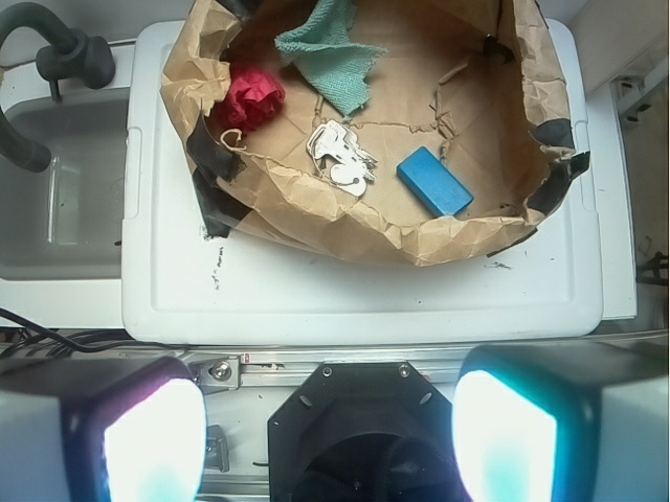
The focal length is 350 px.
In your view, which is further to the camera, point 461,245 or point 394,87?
point 394,87

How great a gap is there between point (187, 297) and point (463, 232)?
0.731 feet

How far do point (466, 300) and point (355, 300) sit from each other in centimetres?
9.3

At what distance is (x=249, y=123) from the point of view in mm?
291

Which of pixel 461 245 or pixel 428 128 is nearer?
pixel 461 245

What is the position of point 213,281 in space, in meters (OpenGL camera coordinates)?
(-0.090, -0.022, -0.294)

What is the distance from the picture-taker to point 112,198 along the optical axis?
307 mm

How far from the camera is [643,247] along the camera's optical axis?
0.281 metres

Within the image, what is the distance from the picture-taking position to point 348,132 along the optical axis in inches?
11.77

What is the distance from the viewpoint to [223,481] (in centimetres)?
27.8

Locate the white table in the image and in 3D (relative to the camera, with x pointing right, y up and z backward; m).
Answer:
(356, 288), at (0.032, -0.027, -0.290)

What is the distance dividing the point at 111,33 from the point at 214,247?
0.242 metres

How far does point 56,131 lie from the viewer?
315 mm

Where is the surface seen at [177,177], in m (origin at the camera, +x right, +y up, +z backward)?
(-0.125, 0.070, -0.302)

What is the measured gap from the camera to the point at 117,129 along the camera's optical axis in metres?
0.312

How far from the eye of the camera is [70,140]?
0.314m

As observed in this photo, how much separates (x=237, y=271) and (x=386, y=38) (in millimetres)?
249
